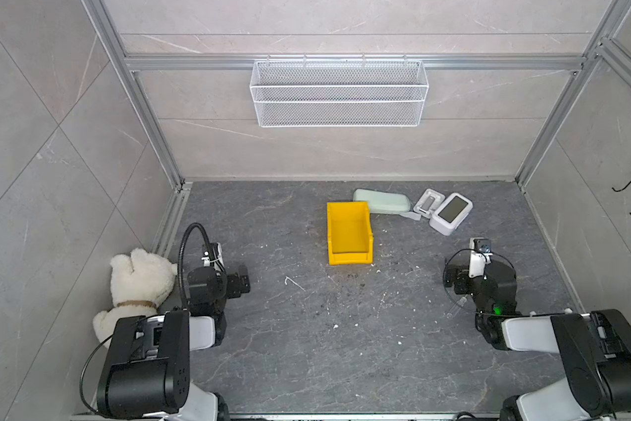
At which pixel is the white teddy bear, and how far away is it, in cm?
(140, 281), 88.3 cm
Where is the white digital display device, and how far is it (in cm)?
(455, 210), 109.4 cm
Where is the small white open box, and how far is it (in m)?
(426, 206), 1.144 m
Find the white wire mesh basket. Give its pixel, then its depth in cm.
(305, 91), 92.3 cm
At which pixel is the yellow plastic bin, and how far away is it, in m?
(350, 235), 1.061 m
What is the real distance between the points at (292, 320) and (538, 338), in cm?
55.4
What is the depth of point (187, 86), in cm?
100.9
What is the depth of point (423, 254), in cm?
105.0
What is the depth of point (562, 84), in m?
1.01
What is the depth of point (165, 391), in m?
0.44
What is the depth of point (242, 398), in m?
0.81
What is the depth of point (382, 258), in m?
1.04
